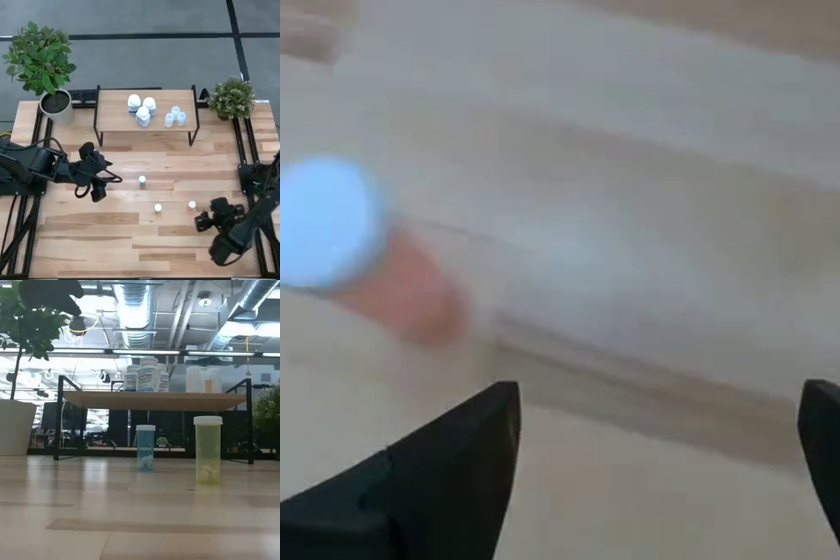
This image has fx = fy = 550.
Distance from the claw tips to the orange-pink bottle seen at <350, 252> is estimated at 7 centimetres.
